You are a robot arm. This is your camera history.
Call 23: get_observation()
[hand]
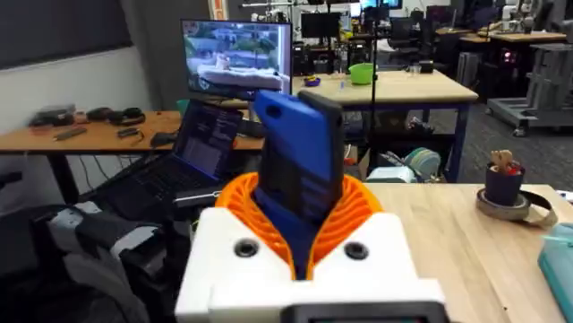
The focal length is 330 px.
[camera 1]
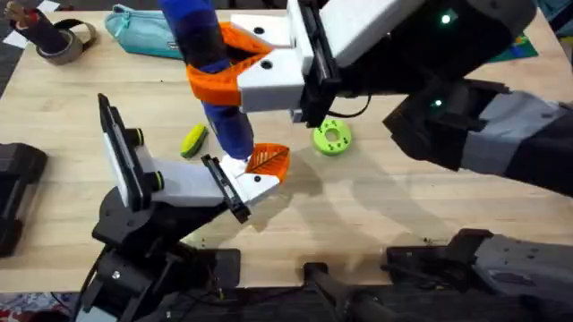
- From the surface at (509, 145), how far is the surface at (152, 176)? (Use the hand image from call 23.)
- Roughly 129.0 inches.
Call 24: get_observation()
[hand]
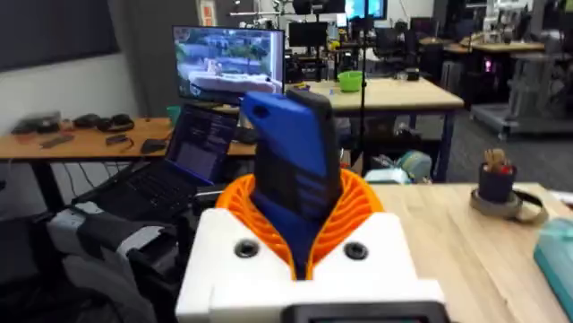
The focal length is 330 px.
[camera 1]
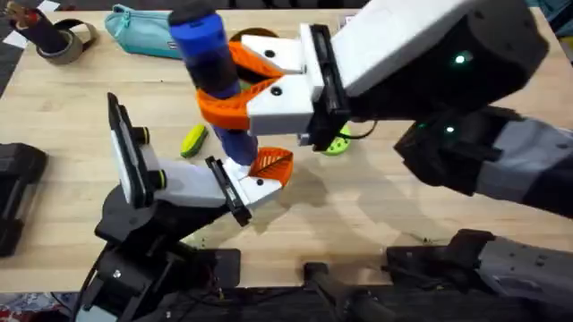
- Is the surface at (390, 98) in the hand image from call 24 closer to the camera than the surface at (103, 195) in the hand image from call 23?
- Nope.
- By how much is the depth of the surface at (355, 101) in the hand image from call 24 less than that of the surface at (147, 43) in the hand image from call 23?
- 35.8 inches.
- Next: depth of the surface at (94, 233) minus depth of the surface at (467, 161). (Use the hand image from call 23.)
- Roughly -95.8 inches.
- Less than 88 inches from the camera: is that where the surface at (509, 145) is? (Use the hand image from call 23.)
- Nope.
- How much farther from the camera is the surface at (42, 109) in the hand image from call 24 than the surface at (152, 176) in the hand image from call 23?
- 47.9 inches.
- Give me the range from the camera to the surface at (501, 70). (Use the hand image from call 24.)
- Roughly 175.4 inches.
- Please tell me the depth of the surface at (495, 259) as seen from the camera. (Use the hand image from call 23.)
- Roughly 24.2 inches.
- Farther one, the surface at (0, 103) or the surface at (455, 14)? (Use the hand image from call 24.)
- The surface at (455, 14).
